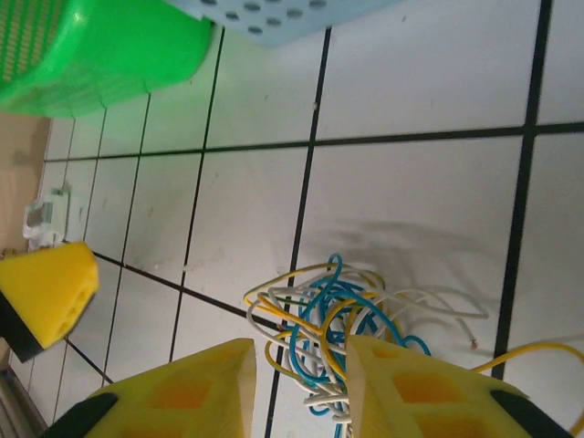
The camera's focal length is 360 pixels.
Operator: Is the green basket at 76,57 beyond where the jaws end up after a 300 mm advance along their pointing direction? True or false?
Robot: False
Operator: In the left-right direction, how far is the green basket at 76,57 from the fingers (millimetres)? No need to be exact. Tell me briefly.
Robot: Estimate: 124 mm left.
